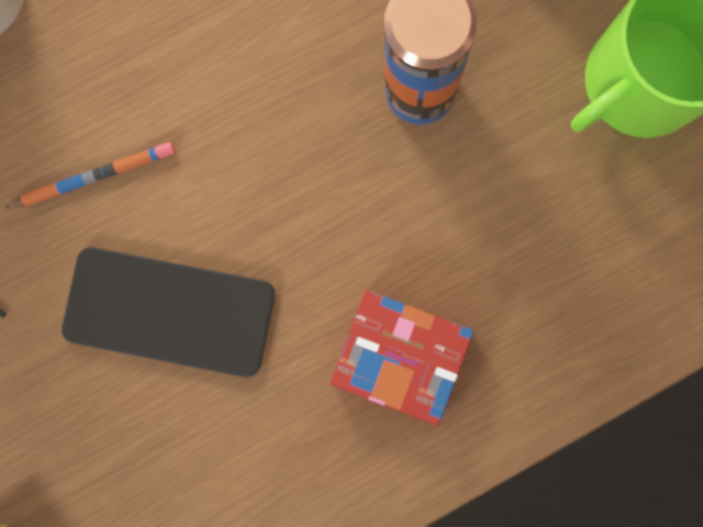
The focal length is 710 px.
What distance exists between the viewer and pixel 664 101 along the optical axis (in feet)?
1.446

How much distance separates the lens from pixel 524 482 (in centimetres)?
105.9

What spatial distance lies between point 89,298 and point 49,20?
0.706ft

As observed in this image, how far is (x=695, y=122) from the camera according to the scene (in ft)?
1.702

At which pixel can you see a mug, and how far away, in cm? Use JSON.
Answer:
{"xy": [671, 63], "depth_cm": 51.8}

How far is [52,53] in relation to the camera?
548mm

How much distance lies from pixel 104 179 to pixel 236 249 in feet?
0.371

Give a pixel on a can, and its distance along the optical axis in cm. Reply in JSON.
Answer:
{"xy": [426, 56], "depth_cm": 39.7}

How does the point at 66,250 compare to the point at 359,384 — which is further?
the point at 66,250

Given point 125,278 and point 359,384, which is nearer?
point 359,384

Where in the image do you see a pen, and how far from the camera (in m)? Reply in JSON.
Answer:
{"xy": [93, 176], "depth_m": 0.532}

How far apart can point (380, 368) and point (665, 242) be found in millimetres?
231

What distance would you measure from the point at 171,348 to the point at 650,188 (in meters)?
0.373

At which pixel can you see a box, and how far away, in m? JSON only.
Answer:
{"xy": [401, 357], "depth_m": 0.493}

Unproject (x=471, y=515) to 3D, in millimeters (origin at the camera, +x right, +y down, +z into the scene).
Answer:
(180, 377, 1049)

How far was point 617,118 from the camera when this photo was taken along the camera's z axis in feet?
1.649

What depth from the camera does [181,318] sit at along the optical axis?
0.523 metres

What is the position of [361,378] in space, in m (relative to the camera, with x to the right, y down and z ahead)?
(0.007, 0.080, 0.494)

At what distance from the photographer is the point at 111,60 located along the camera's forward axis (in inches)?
21.48

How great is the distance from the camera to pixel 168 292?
1.720ft
